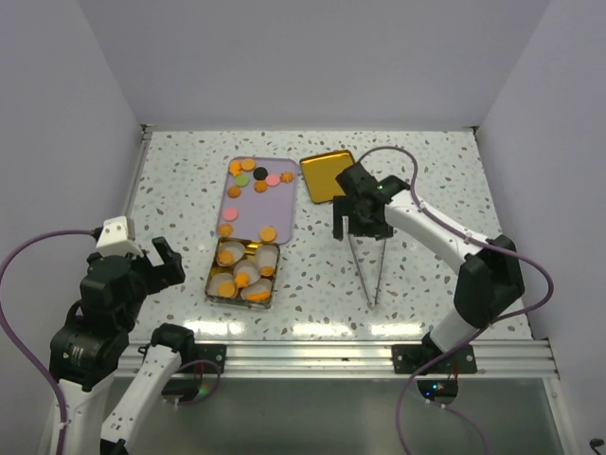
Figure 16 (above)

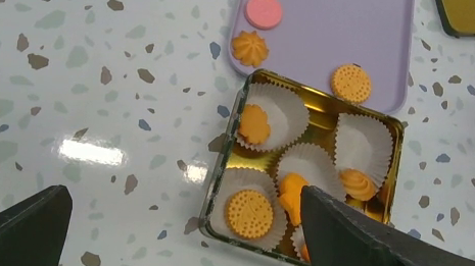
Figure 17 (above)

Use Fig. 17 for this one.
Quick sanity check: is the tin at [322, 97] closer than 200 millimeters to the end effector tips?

no

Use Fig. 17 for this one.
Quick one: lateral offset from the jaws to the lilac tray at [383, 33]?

Relative to the jaws, the side-to-side position of the lilac tray at [383, 33] is 233 millimeters to the right.

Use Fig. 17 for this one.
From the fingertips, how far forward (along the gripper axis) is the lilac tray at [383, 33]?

The approach-axis offset between the TCP and the lilac tray at [383, 33] is 337 millimeters.

